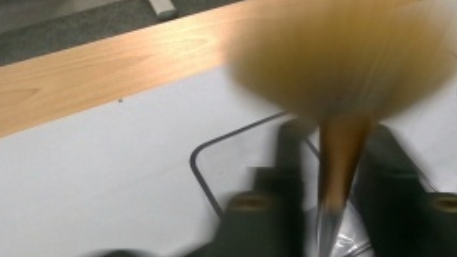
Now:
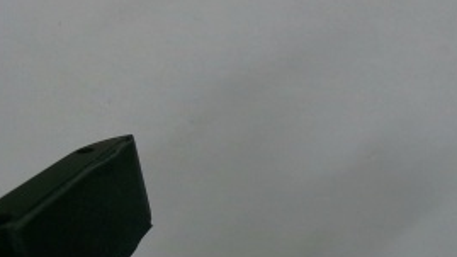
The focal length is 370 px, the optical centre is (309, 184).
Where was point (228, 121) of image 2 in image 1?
out of view
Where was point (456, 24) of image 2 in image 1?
out of view
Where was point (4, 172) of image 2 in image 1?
out of view
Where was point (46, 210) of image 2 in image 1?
on the gripper
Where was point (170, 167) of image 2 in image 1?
out of view
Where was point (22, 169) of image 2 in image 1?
out of view
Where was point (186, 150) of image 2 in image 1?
out of view
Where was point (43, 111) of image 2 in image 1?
out of view
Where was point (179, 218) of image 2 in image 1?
out of view
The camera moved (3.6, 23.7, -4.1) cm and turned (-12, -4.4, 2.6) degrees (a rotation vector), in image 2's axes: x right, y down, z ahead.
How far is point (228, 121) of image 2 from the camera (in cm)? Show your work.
Match in image 1: out of view, so can't triangulate
Depth by eye ~ 18.7 cm
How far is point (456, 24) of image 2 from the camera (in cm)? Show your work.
Match in image 1: out of view, so can't triangulate
Depth by eye ~ 21.0 cm
